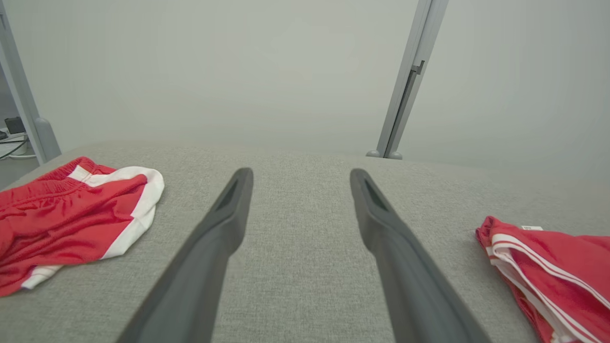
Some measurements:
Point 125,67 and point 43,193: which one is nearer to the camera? point 43,193
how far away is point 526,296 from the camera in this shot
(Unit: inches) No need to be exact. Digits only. 8
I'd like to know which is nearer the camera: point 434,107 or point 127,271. point 127,271
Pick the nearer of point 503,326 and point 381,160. point 503,326
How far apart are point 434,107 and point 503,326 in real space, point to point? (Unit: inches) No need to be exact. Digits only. 24
